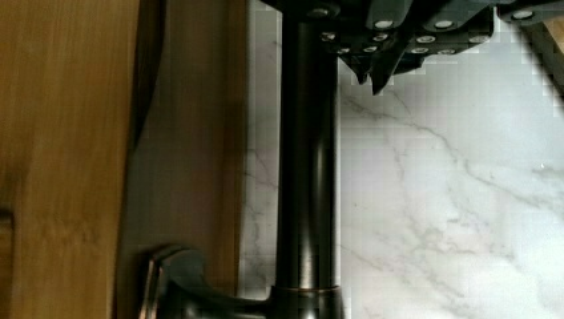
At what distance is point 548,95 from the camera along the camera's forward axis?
21.7 centimetres

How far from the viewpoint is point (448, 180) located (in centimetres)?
21.7

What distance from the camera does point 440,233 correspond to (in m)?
0.21

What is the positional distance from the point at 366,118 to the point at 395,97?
2.0 cm

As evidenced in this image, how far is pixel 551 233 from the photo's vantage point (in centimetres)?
20.6

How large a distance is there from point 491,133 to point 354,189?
0.08 meters

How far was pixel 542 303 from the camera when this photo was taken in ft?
0.66

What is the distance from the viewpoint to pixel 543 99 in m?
0.22

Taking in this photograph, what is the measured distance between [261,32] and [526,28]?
0.15 meters

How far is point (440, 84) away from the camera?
226 millimetres

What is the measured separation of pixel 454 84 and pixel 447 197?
62 mm

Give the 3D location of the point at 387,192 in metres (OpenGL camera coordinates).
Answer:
(0.053, -0.020, -0.220)

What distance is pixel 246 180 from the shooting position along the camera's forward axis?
23.3cm

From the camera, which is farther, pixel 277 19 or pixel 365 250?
pixel 277 19

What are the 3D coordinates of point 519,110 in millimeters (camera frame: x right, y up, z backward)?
(122, 23, -218)

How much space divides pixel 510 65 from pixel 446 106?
0.04 metres

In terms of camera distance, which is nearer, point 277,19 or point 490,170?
point 490,170

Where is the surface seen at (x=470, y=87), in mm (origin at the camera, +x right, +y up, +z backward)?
(99, 37, -223)

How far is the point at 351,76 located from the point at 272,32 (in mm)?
55

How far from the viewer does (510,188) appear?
212 millimetres
